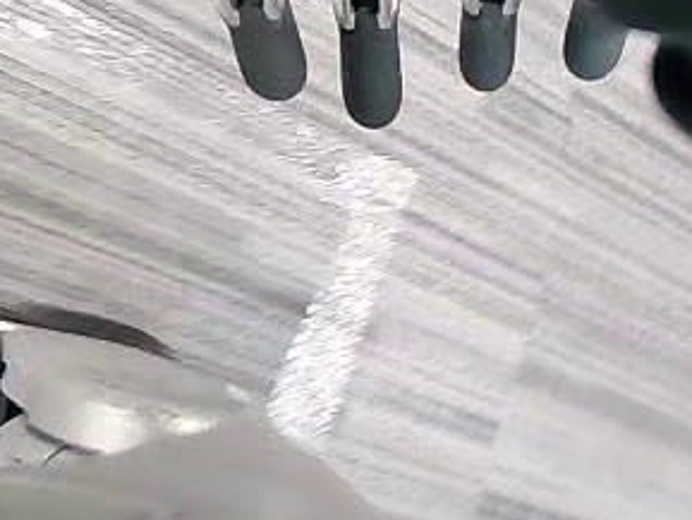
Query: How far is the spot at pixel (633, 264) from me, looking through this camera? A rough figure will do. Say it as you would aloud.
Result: Seven hundred sixteen millimetres
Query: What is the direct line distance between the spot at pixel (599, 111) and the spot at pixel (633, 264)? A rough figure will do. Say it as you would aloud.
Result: One hundred sixty-two millimetres
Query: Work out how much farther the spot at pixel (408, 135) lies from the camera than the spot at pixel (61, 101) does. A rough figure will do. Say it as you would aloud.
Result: Ninety-nine millimetres
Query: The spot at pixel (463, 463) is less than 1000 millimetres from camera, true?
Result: Yes
